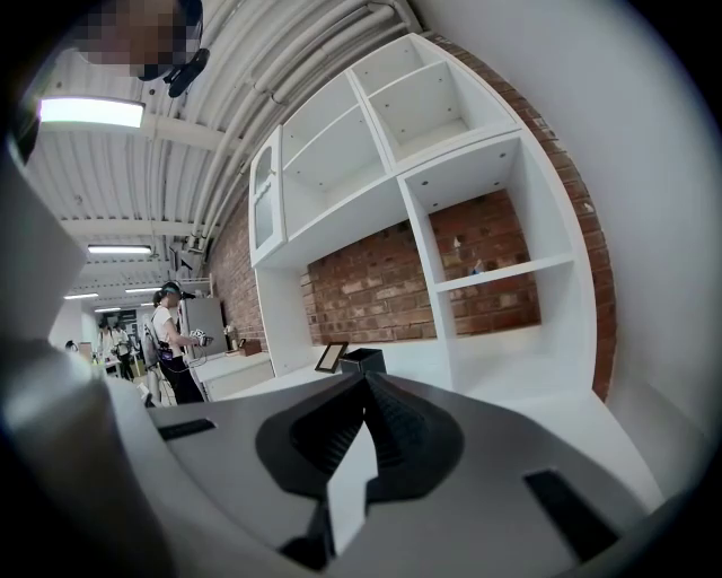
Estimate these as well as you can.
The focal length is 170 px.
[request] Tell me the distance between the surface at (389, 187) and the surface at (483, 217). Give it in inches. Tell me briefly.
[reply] Roughly 13.6 in.
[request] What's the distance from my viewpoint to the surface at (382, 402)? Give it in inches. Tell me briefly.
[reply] 3.2 in or so.
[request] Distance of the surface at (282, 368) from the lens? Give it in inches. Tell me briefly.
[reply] 27.2 in from the camera.
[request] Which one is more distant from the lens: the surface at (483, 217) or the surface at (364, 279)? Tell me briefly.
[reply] Farther: the surface at (364, 279)
